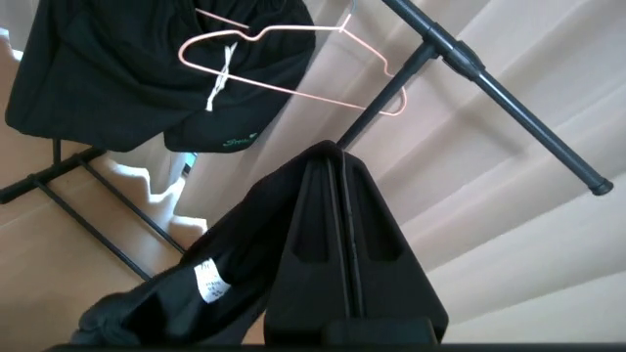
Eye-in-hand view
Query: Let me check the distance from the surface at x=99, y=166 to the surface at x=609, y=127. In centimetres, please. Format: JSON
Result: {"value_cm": 157.8}
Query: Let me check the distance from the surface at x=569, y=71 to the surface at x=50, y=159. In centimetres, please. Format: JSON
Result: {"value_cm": 160.1}
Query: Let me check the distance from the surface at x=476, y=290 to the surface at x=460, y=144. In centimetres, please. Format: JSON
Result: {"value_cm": 41.8}
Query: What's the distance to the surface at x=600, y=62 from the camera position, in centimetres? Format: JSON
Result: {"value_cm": 50.2}
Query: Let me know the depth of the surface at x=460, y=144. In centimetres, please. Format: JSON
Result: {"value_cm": 69.4}
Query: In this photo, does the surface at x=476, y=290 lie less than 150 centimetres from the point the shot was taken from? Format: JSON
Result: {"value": true}
